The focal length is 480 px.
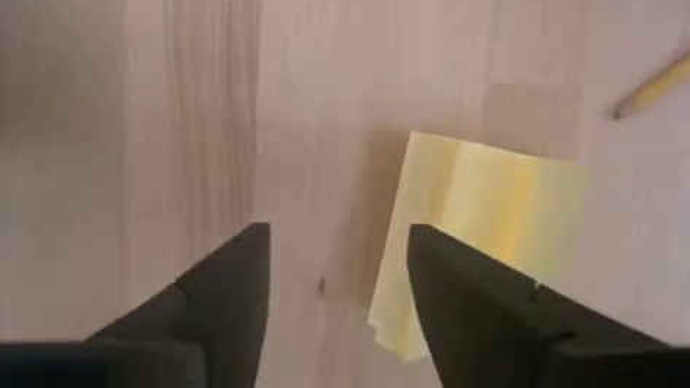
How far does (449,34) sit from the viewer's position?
0.185 m

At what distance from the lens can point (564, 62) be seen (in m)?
0.203

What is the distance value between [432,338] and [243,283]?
0.144ft

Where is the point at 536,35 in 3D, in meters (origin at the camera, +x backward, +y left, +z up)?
(-0.196, -0.078, 0.065)

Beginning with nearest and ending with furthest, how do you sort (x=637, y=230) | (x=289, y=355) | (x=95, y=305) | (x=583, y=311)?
(x=583, y=311) < (x=95, y=305) < (x=289, y=355) < (x=637, y=230)

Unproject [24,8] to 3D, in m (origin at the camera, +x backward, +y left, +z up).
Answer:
(-0.142, 0.105, 0.061)

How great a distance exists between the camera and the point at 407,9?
0.179m

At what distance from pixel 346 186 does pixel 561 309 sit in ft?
0.401

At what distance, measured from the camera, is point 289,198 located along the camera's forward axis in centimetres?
18.0

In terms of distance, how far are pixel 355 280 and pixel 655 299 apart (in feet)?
0.499

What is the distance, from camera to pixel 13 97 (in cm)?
14.6

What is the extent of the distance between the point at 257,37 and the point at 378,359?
5.48 inches

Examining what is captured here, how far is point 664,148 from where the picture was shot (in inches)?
8.89

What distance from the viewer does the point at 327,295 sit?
19.2 centimetres

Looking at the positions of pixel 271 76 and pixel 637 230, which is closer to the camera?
pixel 271 76

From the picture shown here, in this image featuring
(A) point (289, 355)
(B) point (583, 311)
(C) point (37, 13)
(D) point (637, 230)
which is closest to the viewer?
(B) point (583, 311)

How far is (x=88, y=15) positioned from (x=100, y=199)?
63 millimetres

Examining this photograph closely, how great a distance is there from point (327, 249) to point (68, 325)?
99 millimetres

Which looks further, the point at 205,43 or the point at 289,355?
the point at 289,355

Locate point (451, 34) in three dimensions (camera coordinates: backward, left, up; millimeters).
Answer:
(-186, -41, 62)

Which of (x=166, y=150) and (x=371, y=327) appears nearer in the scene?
(x=166, y=150)

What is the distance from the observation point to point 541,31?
197mm

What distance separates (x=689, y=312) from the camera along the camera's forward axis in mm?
250
